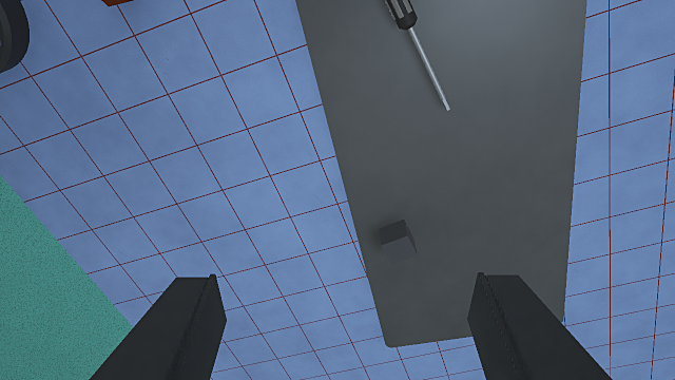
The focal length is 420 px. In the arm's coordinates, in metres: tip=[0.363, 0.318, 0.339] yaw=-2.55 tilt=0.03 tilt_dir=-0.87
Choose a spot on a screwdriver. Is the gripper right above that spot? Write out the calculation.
Screwdriver: pixel (407, 22)
Going straight down, the gripper lands at: (344, 54)
Gap right in the picture ≈ 0.044 m
Gap up in the picture ≈ 0.024 m
Picture right, in the arm's axes = (cos(yaw), sin(yaw)) = (cos(-2.55), sin(-2.55)) = (-0.830, -0.558)
Picture up, in the arm's axes = (-sin(yaw), cos(yaw)) = (0.558, -0.830)
Move = gap right · picture right + gap up · picture up = 0.044 · (-0.830, -0.558) + 0.024 · (0.558, -0.830) = (-0.023, -0.044) m
Target = tip + move = (0.363, 0.318) + (-0.023, -0.044) = (0.340, 0.274) m
Distance to move = √((-0.023)² + (-0.044)²) = 0.050 m
Lined up (within 0.02 m)? 0.050 ≥ 0.02, so no
